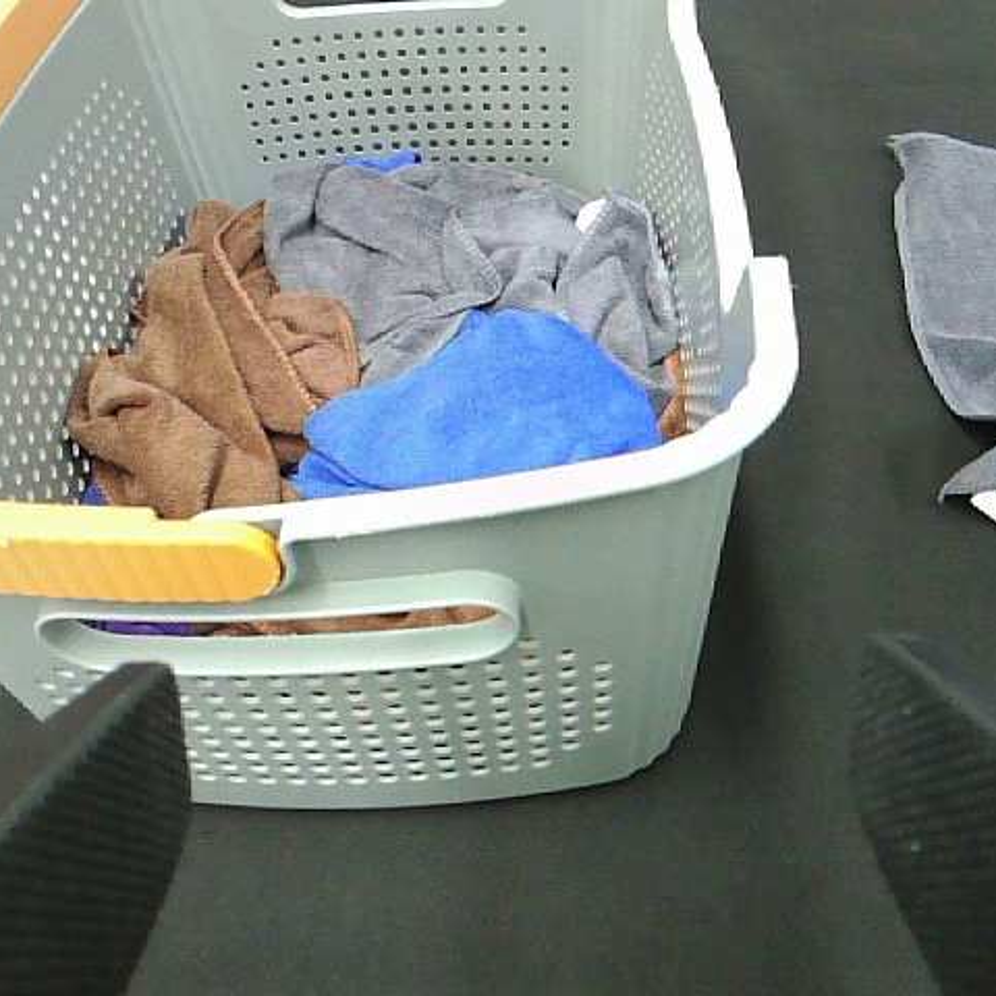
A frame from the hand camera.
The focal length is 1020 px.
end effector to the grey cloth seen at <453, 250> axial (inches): 15.1
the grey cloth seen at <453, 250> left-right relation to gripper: left
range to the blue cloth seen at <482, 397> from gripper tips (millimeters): 298
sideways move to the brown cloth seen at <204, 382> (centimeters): left 12.1
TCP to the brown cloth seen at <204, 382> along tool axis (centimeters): 30.6
